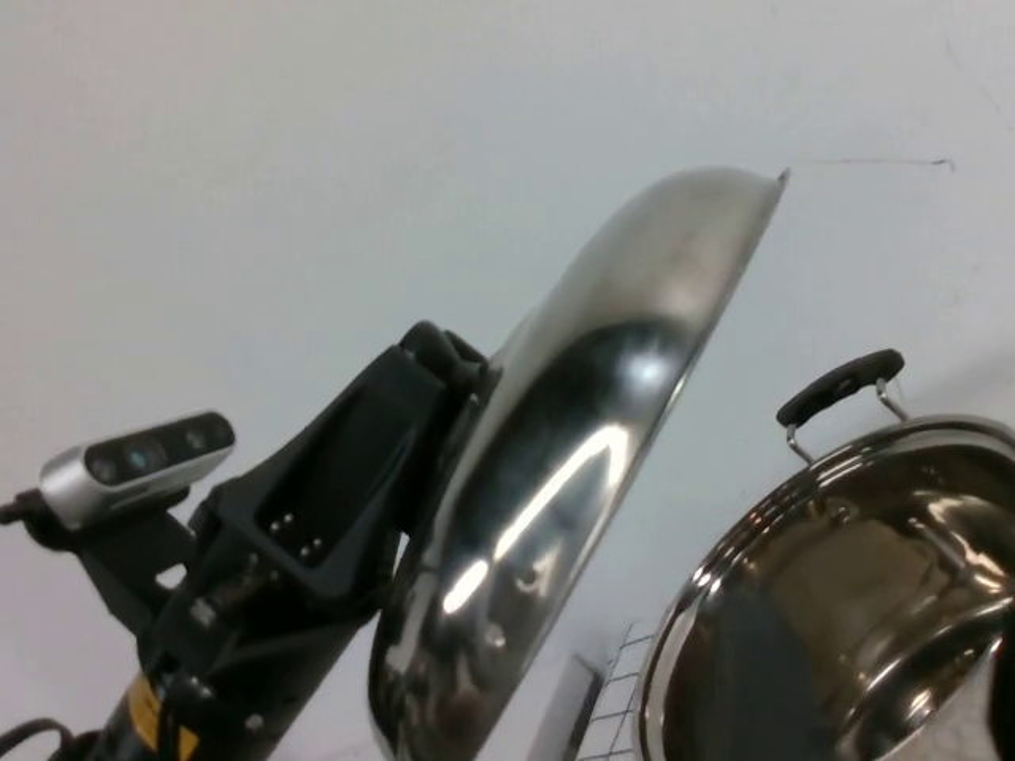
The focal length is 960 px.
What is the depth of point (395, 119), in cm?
64.0
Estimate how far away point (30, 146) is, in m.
0.764
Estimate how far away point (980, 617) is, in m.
0.532
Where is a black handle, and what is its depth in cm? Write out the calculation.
Location: (879, 365)
Edges: (778, 418), (899, 355)
Span in the image = √((899 - 778)² + (418 - 355)²) = 136 px
Physical span ≈ 7.4 cm
Depth = focal length × physical span / span in the image = 960 × 7.4 / 136 = 52.2 cm
